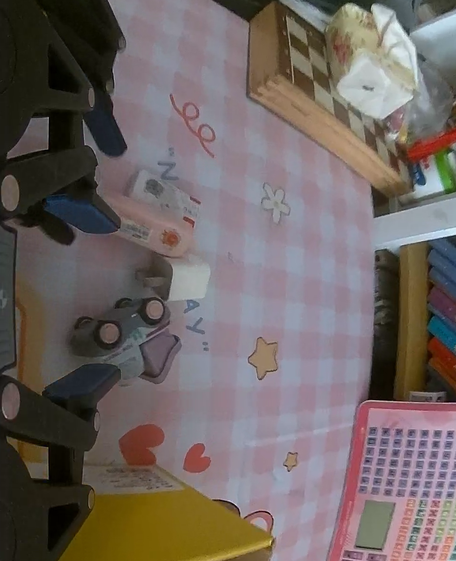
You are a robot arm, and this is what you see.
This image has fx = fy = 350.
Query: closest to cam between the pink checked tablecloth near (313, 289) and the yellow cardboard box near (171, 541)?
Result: yellow cardboard box
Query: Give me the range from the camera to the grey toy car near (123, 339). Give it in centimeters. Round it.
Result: 18
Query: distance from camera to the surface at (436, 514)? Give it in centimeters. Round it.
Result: 29
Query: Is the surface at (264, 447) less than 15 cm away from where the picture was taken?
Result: Nope.
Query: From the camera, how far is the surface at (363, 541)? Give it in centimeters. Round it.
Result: 32
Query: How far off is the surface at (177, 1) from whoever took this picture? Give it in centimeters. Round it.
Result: 29
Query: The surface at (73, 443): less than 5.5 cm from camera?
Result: Nope.
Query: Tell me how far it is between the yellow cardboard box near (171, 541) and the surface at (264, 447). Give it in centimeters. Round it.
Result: 18
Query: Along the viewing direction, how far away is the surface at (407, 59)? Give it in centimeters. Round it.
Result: 32
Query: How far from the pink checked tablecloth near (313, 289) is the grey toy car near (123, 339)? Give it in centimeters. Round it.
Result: 22
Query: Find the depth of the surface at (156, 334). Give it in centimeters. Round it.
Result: 19
